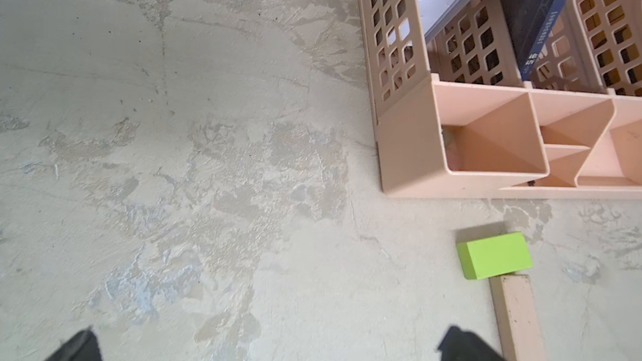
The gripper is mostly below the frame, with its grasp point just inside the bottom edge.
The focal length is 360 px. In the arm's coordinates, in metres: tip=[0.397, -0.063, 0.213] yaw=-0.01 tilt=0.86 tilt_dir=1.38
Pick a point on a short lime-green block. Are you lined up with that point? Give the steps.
Short lime-green block: at (495, 256)
Where the gripper would land if lowered vertically: (229, 317)
Error right in the image ≈ 0.227 m
Error up in the image ≈ 0.044 m
Image right, in the arm's axes = (cos(yaw), sin(yaw)) = (cos(-0.01), sin(-0.01)) = (1.000, -0.010)
Image up, in the arm's axes = (-sin(yaw), cos(yaw)) = (0.010, 1.000)
Move = error right · image right + error up · image up = 0.227 · (1.000, -0.010) + 0.044 · (0.010, 1.000) = (0.227, 0.042) m
New position = tip + move = (0.397, -0.063) + (0.227, 0.042) = (0.624, -0.021) m
Length of the move = √(0.227² + 0.042²) = 0.231 m
Lined up (within 0.02 m)? 0.231 ≥ 0.02, so no
